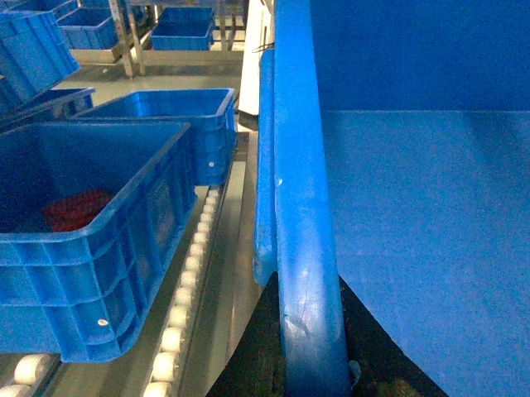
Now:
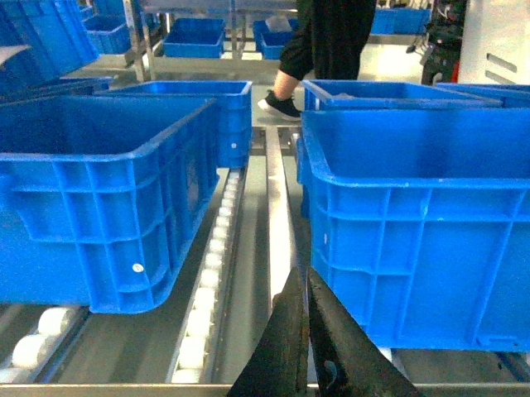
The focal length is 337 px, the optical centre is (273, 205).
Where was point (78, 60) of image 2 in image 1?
[57, 76]
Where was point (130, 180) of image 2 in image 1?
[86, 253]
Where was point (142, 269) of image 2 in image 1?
[106, 323]
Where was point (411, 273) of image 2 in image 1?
hidden
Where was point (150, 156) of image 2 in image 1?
[106, 225]
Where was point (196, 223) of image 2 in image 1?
[169, 255]
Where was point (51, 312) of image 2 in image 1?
[26, 360]
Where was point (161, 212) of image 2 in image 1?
[124, 268]
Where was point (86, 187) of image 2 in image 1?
[45, 261]
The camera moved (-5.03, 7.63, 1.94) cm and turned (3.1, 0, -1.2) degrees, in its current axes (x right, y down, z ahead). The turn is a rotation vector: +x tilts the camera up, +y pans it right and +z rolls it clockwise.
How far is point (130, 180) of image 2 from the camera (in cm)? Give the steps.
Match in image 1: (86, 253)
Lens distortion: small
Corrected for the turn = (86, 253) rotated by (-3.1, 0, 1.2) degrees = (83, 268)
Shift in y = 268 - 180 = 88 px
Pixels from centre = 268 - 205 = 63 px
Depth = (focal length × move down - pixels from centre × move ahead) / shift = (337 × 7.63 - 63 × 1.94) / 88 = (2571.31 - 122.22) / 88 = 2449.09 / 88 = 27.8 cm
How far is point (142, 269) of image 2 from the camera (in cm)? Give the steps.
Match in image 1: (106, 323)
Lens distortion: small
Corrected for the turn = (106, 323) rotated by (-3.1, 0, 1.2) degrees = (100, 340)
Shift in y = 340 - 269 = 71 px
Pixels from centre = 340 - 205 = 135 px
Depth = (focal length × move down - pixels from centre × move ahead) / shift = (337 × 7.63 - 135 × 1.94) / 71 = (2571.31 - 261.9) / 71 = 2309.41 / 71 = 32.5 cm
